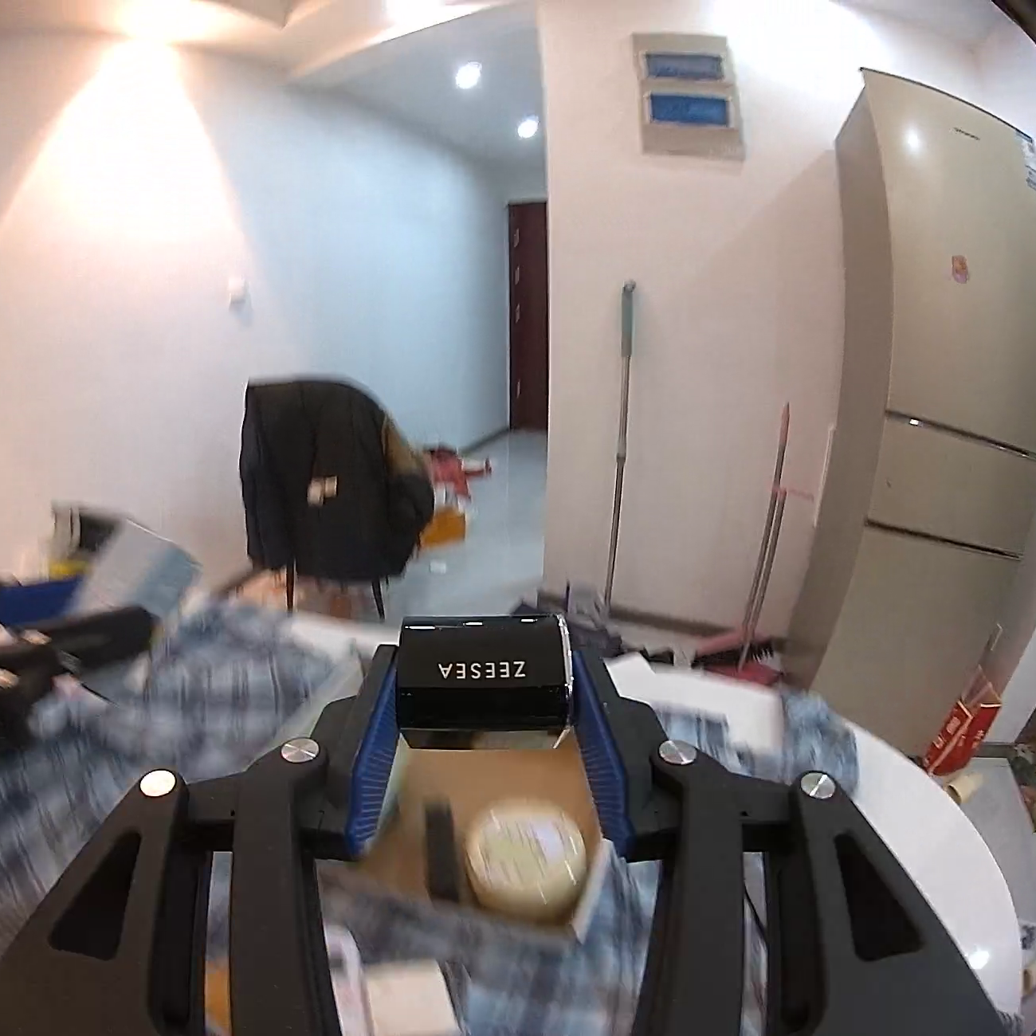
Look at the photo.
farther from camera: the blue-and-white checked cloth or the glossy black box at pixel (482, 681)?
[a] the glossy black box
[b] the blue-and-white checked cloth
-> [b] the blue-and-white checked cloth
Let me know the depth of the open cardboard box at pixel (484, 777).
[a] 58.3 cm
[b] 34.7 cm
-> [b] 34.7 cm
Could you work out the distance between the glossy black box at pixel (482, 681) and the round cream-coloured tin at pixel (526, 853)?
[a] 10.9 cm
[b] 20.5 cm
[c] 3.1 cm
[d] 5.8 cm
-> [b] 20.5 cm
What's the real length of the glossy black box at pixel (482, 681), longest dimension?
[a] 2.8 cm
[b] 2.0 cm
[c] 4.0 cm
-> [c] 4.0 cm
